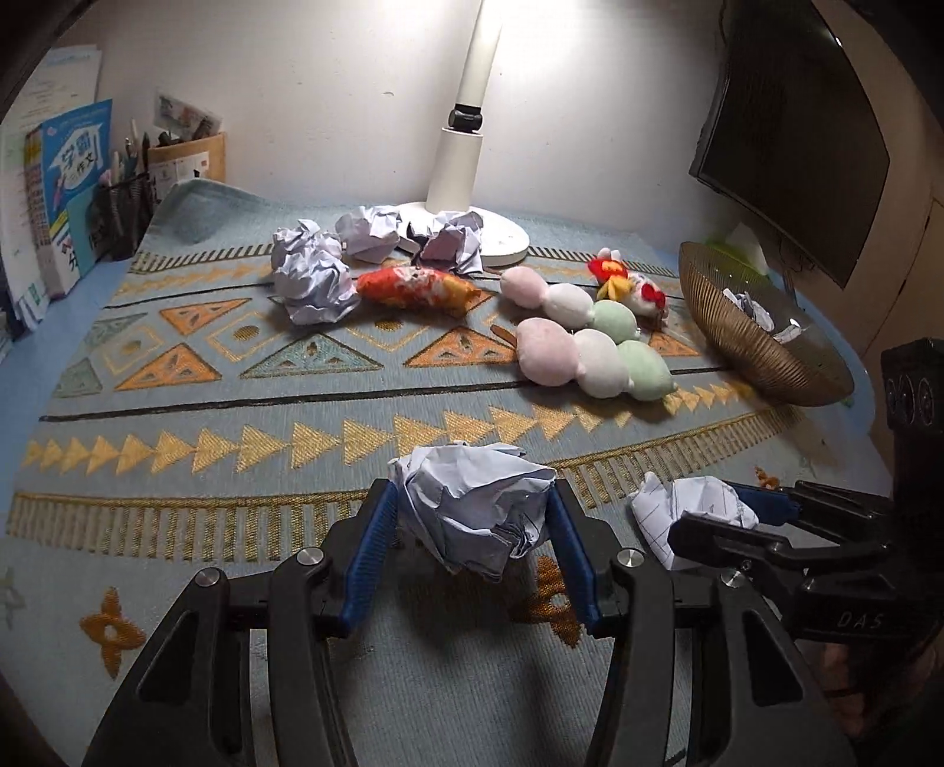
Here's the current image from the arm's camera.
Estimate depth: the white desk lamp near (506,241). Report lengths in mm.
approx. 341 mm

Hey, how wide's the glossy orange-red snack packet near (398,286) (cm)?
approx. 2.8 cm

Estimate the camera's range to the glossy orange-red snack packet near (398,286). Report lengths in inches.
approx. 8.9 in

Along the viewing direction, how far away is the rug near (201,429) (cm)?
approx. 15.0 cm

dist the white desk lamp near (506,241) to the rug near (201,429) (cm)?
approx. 31.2 cm

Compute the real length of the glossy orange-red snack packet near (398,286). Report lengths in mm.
approx. 79 mm

